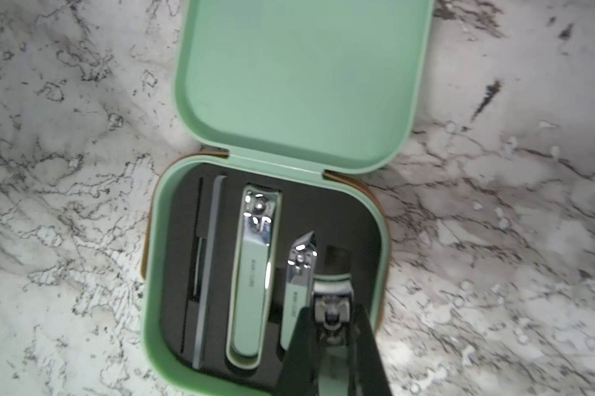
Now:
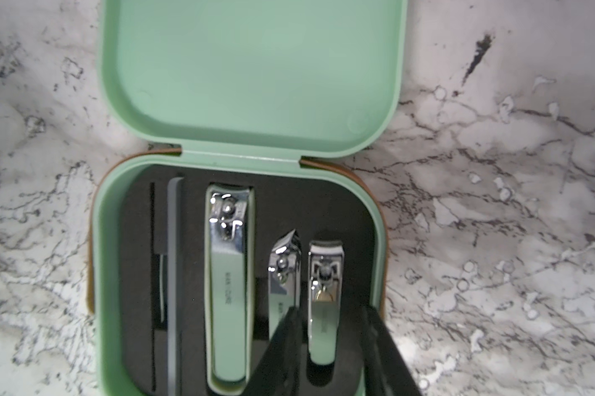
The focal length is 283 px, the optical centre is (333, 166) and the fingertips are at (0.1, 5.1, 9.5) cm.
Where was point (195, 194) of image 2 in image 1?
[234, 191]
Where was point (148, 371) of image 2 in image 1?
[179, 335]
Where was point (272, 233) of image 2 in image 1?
[294, 231]
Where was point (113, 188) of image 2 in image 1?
[171, 178]
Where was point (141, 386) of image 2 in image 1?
[172, 347]
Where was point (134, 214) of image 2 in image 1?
[184, 202]
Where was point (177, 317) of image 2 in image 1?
[208, 292]
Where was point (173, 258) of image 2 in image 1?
[211, 242]
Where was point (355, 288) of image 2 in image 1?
[360, 290]
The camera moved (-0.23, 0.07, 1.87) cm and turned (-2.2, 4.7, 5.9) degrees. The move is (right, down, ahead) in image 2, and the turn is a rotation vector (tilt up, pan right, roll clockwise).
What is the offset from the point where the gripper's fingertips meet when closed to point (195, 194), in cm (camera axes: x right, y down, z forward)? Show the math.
Match in image 1: (234, 191)
Lens distortion: small
Corrected for the turn = (234, 191) rotated by (2.2, -4.7, -5.9) degrees = (210, 192)
Disparity in x = 210 − 195 = 15 px
Pixels from centre = 210 − 333 = -123 px
Depth = (focal length × move right − pixels from centre × move ahead) ÷ disparity = (283 × (-0.23) − (-123) × 1.87) ÷ 15 = (-65.09 − (-230.01)) ÷ 15 = 164.92 ÷ 15 = 11.0 cm
Right of the camera = (x − centre x) × depth ÷ focal length = (195 − 333) × 11.0 ÷ 283 = -5.4 cm
Down from the camera = (y − centre y) × depth ÷ focal length = (194 − 166) × 11.0 ÷ 283 = 1.1 cm
From the fingertips = (right, down, depth) − fingertips = (-5.4, 1.1, 11.0) − (0.1, 5.1, 9.5) = (-5.5, -4.0, 1.5) cm
Between the fingers? no
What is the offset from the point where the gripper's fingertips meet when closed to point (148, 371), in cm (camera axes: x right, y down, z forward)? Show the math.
Match in image 1: (179, 335)
Lens distortion: small
Corrected for the turn = (179, 335) rotated by (2.2, -4.7, -5.9) degrees = (170, 344)
Disparity in y = 344 − 371 = -27 px
Pixels from centre = 344 − 166 = 178 px
Depth = (focal length × move down − pixels from centre × move ahead) ÷ disparity = (283 × 0.07 − 178 × 1.87) ÷ (-27) = (19.81 − 332.86) ÷ (-27) = -313.05 ÷ (-27) = 11.6 cm
Right of the camera ≈ -7.6 cm
Down from the camera ≈ 7.8 cm
From the fingertips = (right, down, depth) − fingertips = (-7.6, 7.8, 11.6) − (0.1, 5.1, 9.5) = (-7.7, 2.7, 2.1) cm
Between the fingers? no
